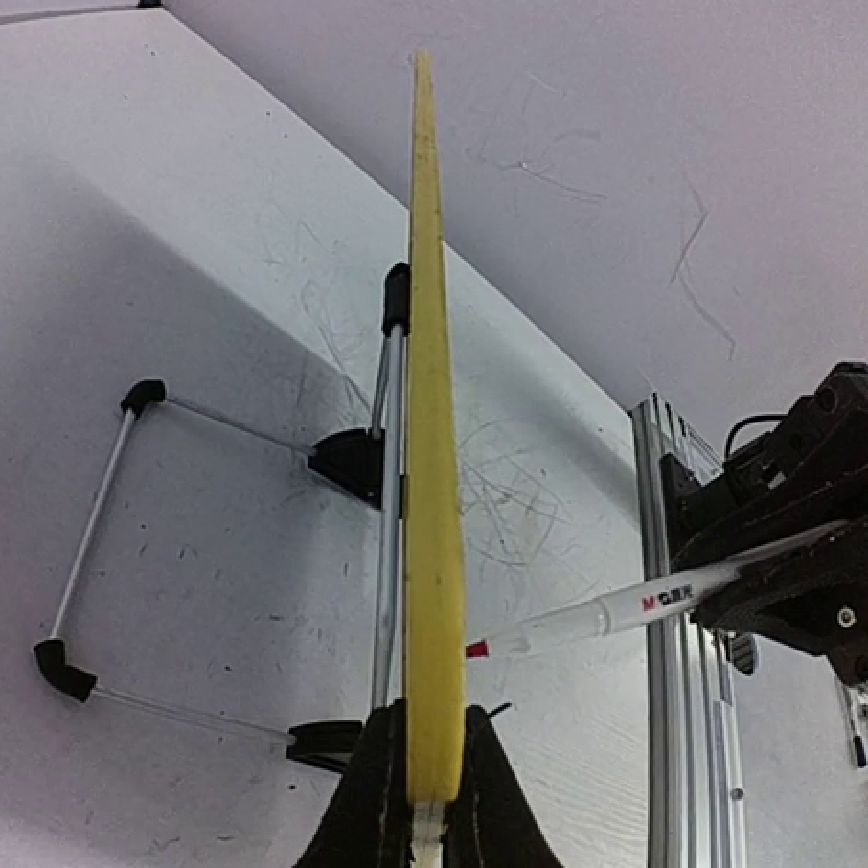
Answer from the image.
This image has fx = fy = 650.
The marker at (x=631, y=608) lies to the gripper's right.
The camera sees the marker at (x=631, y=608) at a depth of 5.5 in.
